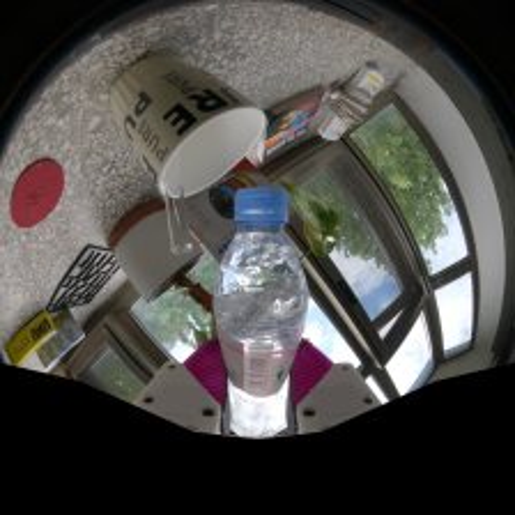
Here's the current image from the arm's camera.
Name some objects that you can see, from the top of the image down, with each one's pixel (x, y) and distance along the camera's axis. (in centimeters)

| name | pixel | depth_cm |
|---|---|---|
| colorful box | [210, 210] | 41.3 |
| green plant | [323, 231] | 44.1 |

